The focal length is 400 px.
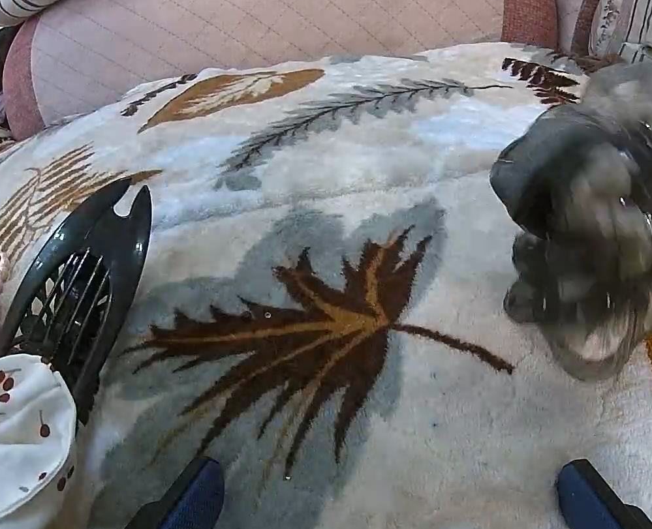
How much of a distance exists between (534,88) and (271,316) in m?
0.319

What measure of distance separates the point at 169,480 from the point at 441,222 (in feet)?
0.475

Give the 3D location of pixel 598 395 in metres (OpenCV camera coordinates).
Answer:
(0.087, 0.039, 0.102)

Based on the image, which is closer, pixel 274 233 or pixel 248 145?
pixel 274 233

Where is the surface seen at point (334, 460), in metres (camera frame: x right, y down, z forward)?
(0.001, 0.053, 0.101)

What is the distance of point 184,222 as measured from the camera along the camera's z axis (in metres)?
0.189

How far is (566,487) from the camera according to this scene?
0.079 m

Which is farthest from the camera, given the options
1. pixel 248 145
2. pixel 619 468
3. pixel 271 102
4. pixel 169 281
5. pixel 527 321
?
pixel 271 102

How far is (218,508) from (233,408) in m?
0.032

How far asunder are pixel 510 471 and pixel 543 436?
0.053 feet

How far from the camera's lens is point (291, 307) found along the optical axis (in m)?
0.145

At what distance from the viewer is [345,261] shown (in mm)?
159

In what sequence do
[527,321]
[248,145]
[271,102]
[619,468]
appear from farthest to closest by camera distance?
1. [271,102]
2. [248,145]
3. [527,321]
4. [619,468]

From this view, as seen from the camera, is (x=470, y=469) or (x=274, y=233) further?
(x=274, y=233)

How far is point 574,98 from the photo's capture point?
0.299 m

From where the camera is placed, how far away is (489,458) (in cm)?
9.4

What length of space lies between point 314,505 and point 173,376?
0.066 meters

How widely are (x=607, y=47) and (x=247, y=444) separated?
0.576m

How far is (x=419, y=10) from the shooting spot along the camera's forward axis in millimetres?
414

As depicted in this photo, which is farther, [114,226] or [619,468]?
[114,226]

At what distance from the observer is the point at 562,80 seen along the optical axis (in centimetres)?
31.8

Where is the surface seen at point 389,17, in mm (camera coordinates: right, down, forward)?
(62, -306, 420)

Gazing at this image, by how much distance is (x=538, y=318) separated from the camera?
12.8cm
